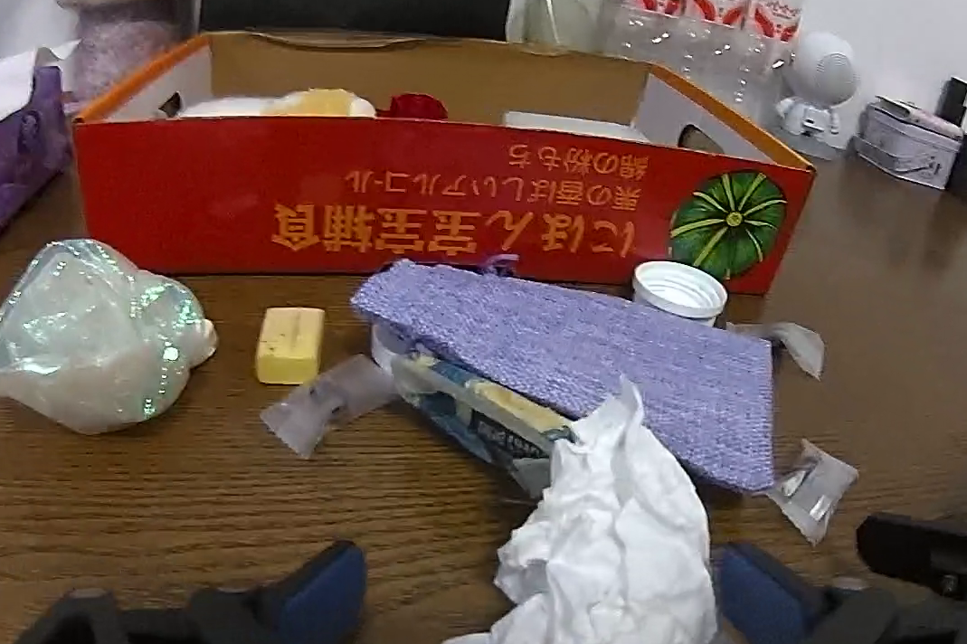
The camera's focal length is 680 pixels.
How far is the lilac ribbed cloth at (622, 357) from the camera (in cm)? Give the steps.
Actual size ≈ 13.4 cm
Edges: (415, 263), (771, 426)
Size in pixels = √((771 - 415)² + (426 - 263)²) = 392 px
Depth = focal length · actual size / size in pixels = 680 · 13.4 / 392 = 23.2 cm
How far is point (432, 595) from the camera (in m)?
0.162
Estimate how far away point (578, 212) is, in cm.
27.9
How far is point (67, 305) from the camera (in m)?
0.150
